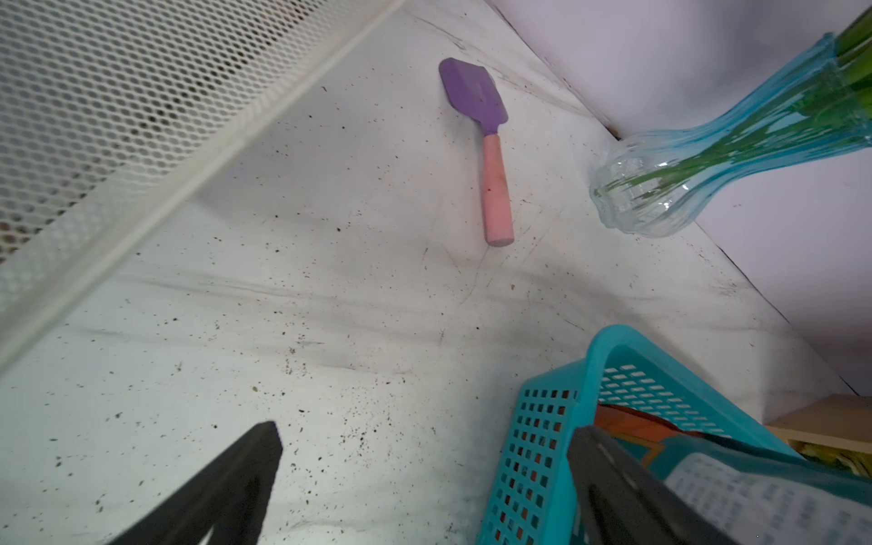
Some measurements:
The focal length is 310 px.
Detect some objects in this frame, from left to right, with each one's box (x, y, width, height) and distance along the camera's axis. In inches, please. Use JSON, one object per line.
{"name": "purple spatula", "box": [439, 58, 75, 189], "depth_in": 12.9}
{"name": "teal plastic basket", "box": [477, 325, 321, 220], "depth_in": 7.7}
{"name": "blue glass vase", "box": [590, 34, 282, 203], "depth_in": 12.8}

